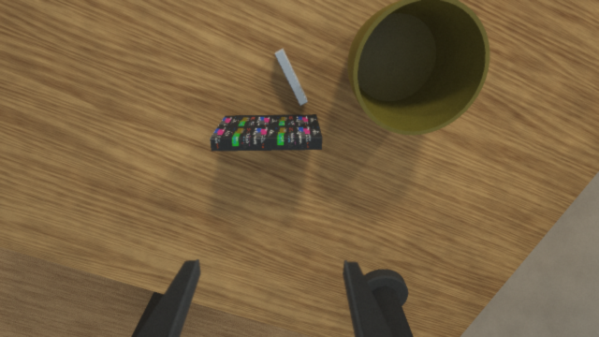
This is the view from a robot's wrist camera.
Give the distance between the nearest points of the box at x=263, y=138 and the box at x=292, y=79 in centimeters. about 1.9 cm
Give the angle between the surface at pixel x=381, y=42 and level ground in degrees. about 0 deg
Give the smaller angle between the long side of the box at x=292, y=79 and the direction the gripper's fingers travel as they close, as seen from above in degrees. about 62 deg
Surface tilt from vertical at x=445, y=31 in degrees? about 9 deg
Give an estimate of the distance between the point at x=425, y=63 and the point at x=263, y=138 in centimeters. about 24.3 cm
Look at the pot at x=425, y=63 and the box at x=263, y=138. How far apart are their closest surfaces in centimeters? about 5.5 cm
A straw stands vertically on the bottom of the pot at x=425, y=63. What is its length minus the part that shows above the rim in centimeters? about 10.4 cm
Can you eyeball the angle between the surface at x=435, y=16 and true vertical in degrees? about 8 deg
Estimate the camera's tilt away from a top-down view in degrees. about 24 deg
